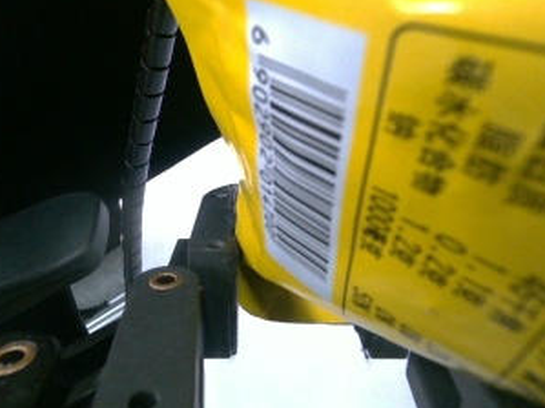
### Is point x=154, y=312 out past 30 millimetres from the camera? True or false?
true

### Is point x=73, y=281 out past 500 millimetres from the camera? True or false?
false

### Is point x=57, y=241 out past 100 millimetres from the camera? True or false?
true

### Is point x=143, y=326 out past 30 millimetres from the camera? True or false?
true

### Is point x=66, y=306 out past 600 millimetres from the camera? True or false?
false

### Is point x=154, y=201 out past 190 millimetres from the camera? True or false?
true

